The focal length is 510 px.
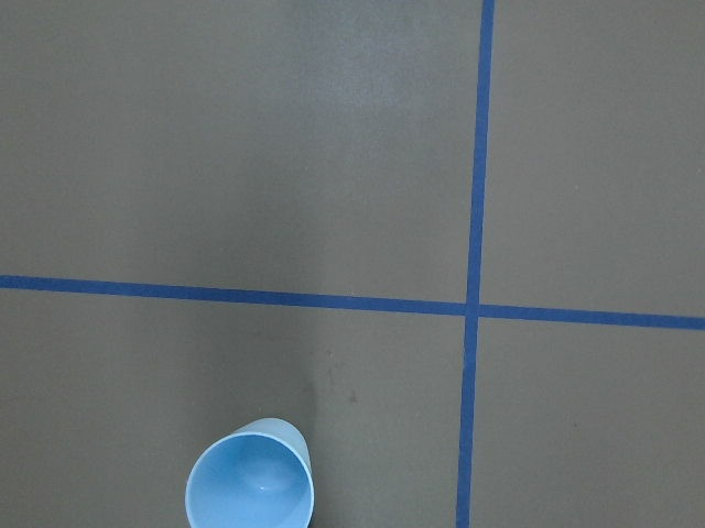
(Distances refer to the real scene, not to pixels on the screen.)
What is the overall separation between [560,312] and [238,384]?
0.833 ft

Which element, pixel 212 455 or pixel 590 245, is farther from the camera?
pixel 590 245

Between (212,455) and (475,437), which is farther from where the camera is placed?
(475,437)

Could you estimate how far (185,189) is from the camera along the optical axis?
0.395 m

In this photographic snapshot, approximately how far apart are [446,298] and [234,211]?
0.584ft

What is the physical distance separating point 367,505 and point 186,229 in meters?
0.252

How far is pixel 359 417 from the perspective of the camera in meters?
0.388

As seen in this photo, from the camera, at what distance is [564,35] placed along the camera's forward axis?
0.406 metres

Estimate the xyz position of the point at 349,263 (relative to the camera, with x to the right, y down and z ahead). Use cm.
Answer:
(-0.2, 0.1, 39.3)

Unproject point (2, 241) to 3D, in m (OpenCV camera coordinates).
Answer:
(-0.270, -0.016, 0.391)

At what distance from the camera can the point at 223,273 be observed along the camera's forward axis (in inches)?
15.42

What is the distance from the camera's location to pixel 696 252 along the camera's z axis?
39.8 cm

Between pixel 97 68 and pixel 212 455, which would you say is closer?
pixel 212 455

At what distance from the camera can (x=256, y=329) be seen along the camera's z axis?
0.390 meters

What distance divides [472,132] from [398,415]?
0.747 ft

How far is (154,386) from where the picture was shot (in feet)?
1.268

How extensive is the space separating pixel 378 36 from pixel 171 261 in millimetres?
240

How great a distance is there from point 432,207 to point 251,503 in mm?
259

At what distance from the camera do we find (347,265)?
0.393 m

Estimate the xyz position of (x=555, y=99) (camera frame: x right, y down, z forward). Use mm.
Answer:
(161, -130, 403)

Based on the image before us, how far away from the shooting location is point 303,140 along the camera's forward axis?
398 mm
